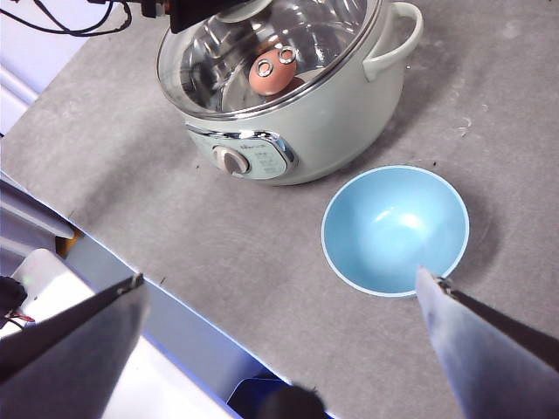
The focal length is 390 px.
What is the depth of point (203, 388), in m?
0.409
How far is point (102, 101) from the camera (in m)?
0.690
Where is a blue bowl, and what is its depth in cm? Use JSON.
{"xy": [396, 218], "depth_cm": 37.9}
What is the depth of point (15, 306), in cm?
52.9
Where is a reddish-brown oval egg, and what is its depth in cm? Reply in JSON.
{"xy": [271, 76], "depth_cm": 43.2}
